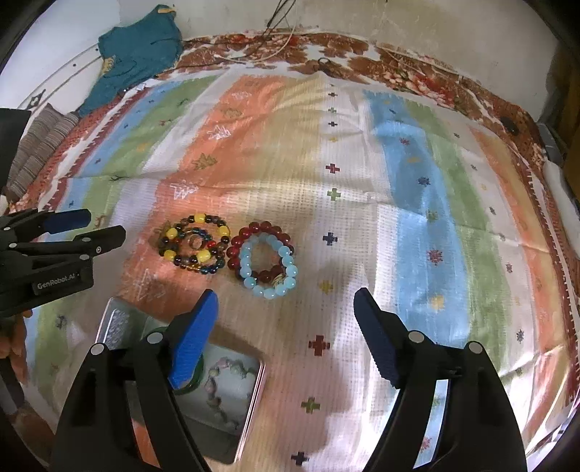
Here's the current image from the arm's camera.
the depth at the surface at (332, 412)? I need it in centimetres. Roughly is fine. 15 centimetres
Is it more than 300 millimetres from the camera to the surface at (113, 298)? nope
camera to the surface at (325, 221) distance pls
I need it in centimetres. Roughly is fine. 25 centimetres
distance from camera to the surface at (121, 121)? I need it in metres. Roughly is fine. 0.38 metres
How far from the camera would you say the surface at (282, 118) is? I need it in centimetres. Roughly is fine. 35 centimetres
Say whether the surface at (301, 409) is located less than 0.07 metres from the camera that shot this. nope
